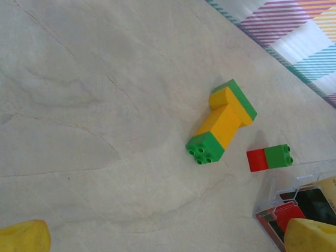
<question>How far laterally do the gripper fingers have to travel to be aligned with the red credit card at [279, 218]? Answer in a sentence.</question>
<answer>The lateral move that lines the hand up with the red credit card at [279, 218] is 6.2 inches right.</answer>
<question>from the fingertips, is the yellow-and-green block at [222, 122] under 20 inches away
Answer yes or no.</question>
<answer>Yes.</answer>
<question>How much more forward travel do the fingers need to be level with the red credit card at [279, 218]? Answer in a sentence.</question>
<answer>The forward distance from the fingertips along the gripper's axis to the red credit card at [279, 218] is 7.0 inches.</answer>
